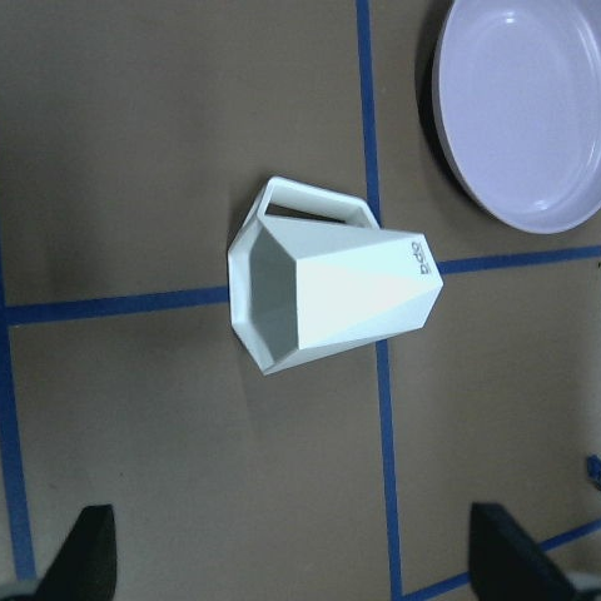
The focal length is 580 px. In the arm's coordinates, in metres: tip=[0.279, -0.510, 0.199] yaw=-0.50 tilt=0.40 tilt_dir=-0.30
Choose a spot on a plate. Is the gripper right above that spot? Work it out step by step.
Plate: at (535, 88)
Where the gripper would land: (144, 389)
Offset right in the image ≈ 0.303 m
Offset up in the image ≈ 0.208 m
Image right, in the arm's axes = (cos(yaw), sin(yaw)) = (cos(-0.50), sin(-0.50)) = (0.878, -0.479)
Image up, in the arm's axes = (-sin(yaw), cos(yaw)) = (0.479, 0.878)
Move = offset right × image right + offset up × image up = 0.303 × (0.878, -0.479) + 0.208 × (0.479, 0.878) = (0.366, 0.037) m
Target = tip + move = (0.279, -0.510) + (0.366, 0.037) = (0.645, -0.473) m
Distance to move = √(0.366² + 0.037²) = 0.368 m
Lined up (within 0.02 m)? 0.368 ≥ 0.02, so no
